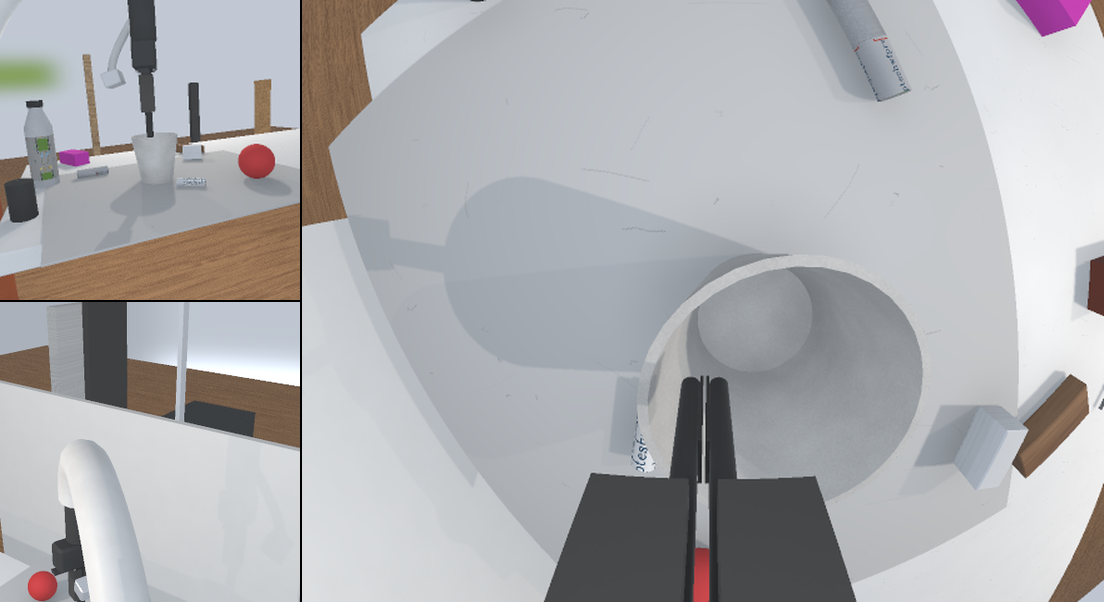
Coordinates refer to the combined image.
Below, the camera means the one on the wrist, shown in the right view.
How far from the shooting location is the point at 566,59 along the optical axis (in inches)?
6.01

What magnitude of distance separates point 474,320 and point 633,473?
12.7cm

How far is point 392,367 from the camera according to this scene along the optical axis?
447 millimetres

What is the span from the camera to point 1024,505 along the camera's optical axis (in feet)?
0.80

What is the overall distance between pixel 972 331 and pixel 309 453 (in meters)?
0.63

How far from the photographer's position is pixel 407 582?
0.30 m

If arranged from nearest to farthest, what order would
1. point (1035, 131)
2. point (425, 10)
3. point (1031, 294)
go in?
point (425, 10), point (1035, 131), point (1031, 294)

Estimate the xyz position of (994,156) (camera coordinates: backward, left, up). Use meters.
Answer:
(-0.166, -0.164, 0.081)

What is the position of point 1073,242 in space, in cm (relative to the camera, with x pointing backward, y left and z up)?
(-17.8, -25.2, 4.0)

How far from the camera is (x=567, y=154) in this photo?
16.6cm

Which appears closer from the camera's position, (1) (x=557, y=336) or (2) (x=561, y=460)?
(1) (x=557, y=336)

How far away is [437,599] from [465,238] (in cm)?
51.7

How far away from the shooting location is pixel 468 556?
426 millimetres

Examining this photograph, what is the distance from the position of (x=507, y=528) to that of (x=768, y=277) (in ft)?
2.15

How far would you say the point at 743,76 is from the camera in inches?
6.17

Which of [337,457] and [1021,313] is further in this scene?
[337,457]

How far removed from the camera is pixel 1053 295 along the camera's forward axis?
18.8 cm
